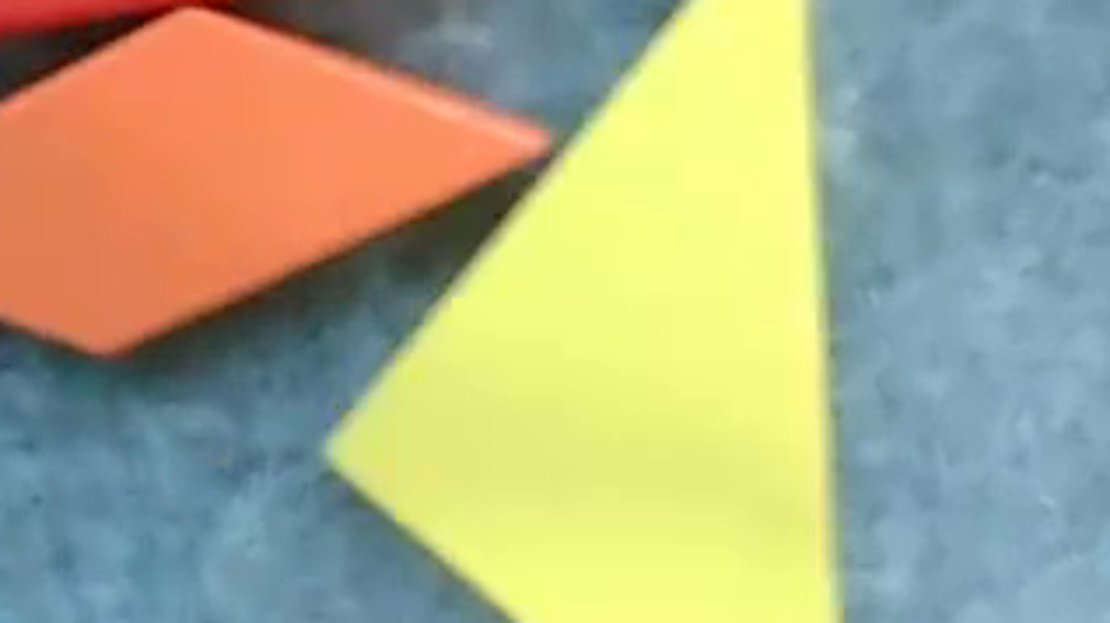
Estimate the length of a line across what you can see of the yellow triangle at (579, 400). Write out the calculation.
True span ~ 4.5 cm
Edge pixels: (356, 412), (825, 387)
Span in the image = sqrt((825 - 356)**2 + (412 - 387)**2) = 470 px
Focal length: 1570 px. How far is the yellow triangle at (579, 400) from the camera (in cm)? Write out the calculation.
Distance = focal length * true span / span in the image = 1570 * 4.5 / 470 = 15.0 cm
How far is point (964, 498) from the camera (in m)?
0.16
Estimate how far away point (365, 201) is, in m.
0.15
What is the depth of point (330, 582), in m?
0.17
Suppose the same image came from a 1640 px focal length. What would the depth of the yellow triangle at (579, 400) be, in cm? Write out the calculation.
Distance = focal length * true span / span in the image = 1640 * 4.5 / 470 = 15.7 cm
